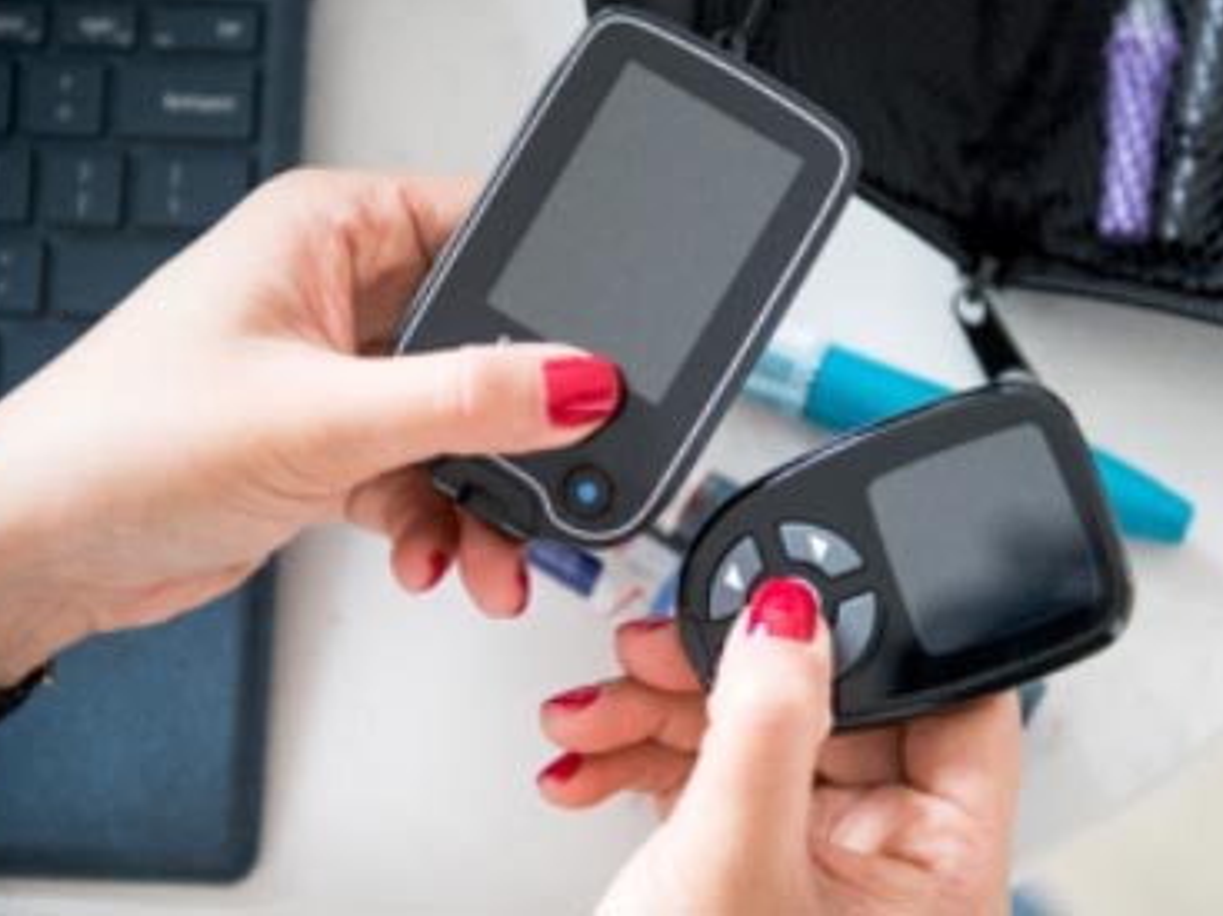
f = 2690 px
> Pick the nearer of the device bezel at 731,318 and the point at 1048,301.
The device bezel at 731,318 is nearer.
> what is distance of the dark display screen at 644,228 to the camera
Somewhere near 51.7 centimetres.
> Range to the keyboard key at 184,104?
It's roughly 57.2 centimetres from the lens.
